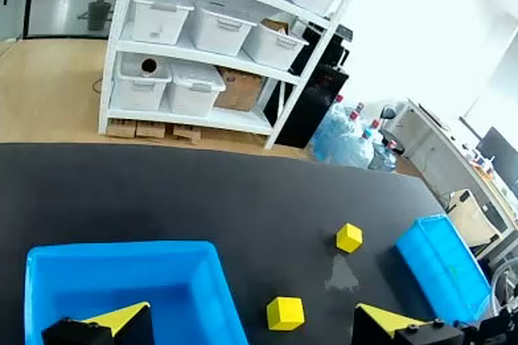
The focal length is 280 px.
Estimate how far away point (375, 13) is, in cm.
188.4
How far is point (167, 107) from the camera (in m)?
1.486
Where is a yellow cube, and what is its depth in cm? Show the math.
Pixel: (284, 312)
Edges: (267, 313), (303, 313)
Size in pixels = 303 - 267 = 36 px
True size ~ 4.0 cm
Distance = focal length * true size / size in pixels = 280 * 4.0 / 36 = 31.1 cm
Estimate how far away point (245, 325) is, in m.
0.283
